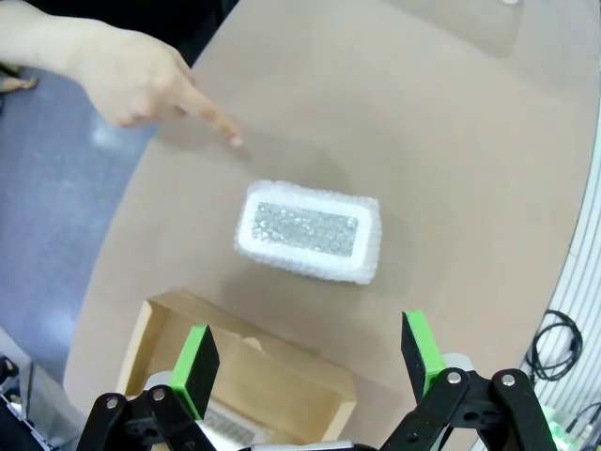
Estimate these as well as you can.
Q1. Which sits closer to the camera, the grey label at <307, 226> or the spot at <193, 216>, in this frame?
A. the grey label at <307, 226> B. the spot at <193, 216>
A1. A

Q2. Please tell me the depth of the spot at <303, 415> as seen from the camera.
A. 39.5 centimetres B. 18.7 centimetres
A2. A

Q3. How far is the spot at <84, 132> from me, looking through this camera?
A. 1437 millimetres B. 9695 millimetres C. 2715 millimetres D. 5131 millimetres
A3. A

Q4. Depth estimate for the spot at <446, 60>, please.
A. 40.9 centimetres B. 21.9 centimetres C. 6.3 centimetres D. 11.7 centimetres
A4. A

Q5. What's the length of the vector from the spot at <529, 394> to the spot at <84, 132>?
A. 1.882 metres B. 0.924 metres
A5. A

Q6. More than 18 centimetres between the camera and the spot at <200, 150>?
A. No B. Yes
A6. B

